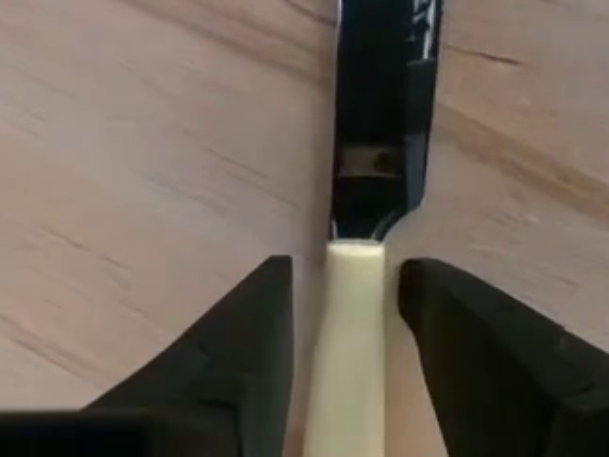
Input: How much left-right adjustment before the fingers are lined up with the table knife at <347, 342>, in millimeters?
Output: left 2 mm
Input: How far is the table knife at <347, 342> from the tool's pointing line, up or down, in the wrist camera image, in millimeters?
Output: down 7 mm
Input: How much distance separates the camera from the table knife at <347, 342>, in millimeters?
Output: approximately 103 mm
